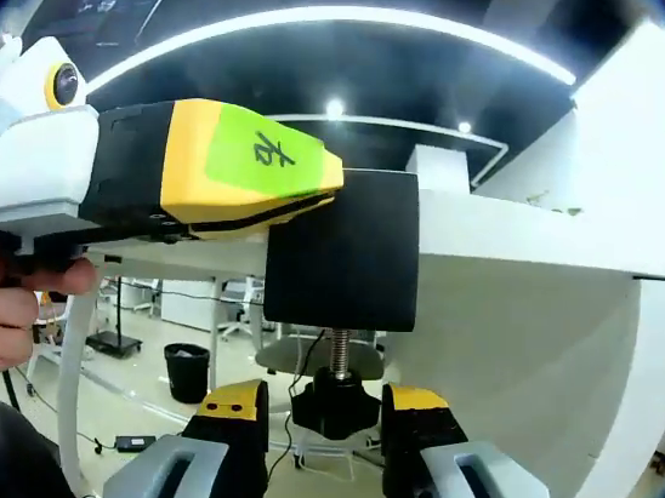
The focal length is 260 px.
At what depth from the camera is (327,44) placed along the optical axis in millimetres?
1857

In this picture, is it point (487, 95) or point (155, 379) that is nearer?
point (155, 379)

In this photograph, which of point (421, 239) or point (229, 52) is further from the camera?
point (229, 52)

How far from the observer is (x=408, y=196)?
0.266 feet

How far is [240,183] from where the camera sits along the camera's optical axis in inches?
1.94

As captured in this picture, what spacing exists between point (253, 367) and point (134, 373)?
87.8 centimetres

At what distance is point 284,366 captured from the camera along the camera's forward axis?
839mm

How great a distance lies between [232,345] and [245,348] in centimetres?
13.1

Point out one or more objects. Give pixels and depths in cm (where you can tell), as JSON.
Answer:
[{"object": "black clamp fixture", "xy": [342, 253], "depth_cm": 7.9}, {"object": "white desk", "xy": [512, 284]}, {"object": "black bin", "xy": [187, 371], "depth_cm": 99.0}, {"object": "desk leg", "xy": [73, 368]}]

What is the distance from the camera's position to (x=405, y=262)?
0.08 meters

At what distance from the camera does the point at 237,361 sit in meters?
1.74

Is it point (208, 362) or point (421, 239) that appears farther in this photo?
point (208, 362)

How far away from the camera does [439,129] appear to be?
2844 millimetres

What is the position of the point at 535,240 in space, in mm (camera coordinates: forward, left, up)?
(80, -83, 4)

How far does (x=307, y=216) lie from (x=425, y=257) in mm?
43

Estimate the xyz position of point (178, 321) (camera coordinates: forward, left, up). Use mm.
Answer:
(2399, 1704, -793)

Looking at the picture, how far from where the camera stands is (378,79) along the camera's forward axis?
7.480ft

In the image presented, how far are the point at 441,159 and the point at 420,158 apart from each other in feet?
0.97
